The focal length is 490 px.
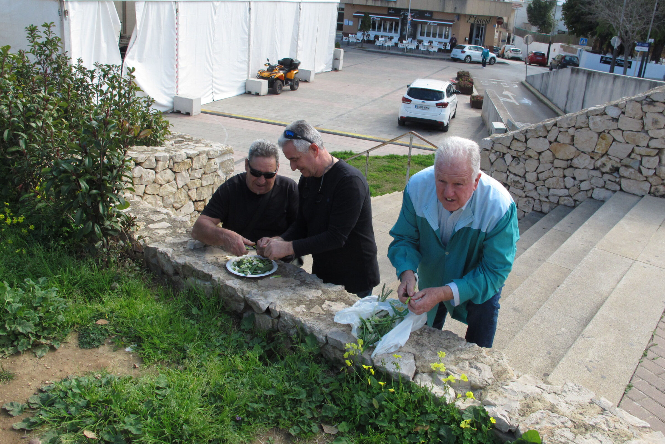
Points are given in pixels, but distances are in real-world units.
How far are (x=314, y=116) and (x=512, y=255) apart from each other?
14579mm

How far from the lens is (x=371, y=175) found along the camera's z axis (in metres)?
11.0

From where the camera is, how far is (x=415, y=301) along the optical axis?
270 cm

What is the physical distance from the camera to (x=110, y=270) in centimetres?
373

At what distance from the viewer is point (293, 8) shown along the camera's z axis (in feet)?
69.1

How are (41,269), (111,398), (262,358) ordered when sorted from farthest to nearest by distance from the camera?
1. (41,269)
2. (262,358)
3. (111,398)

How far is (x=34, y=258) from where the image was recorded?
3.77 m

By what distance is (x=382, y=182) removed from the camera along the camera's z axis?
34.9 feet

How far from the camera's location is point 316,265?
368 centimetres

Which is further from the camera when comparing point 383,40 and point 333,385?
point 383,40

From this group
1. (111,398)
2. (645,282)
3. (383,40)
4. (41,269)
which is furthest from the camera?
(383,40)

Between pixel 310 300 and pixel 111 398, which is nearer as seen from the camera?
pixel 111 398

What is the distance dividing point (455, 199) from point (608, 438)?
1.32m

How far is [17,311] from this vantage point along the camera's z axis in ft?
9.81

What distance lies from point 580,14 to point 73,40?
121ft

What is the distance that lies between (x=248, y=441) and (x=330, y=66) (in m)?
26.6

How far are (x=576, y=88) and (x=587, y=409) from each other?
55.0 ft

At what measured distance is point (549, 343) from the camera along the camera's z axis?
151 inches

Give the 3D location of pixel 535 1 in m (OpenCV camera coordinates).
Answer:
(25.95, -28.22, 63.13)

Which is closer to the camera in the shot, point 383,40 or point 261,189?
point 261,189

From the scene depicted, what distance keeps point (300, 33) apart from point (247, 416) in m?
22.0

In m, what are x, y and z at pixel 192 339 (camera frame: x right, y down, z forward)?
(-0.87, 0.73, 3.08)

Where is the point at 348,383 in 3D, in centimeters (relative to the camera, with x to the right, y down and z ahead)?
(9, 91, 276)
